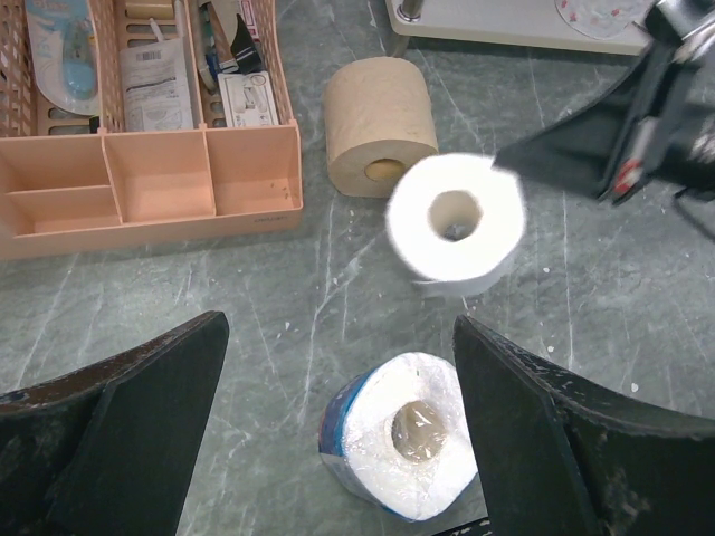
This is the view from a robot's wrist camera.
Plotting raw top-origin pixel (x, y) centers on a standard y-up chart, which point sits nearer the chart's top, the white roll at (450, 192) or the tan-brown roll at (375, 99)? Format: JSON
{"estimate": "the white roll"}
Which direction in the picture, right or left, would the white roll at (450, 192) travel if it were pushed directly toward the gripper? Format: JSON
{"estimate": "left"}
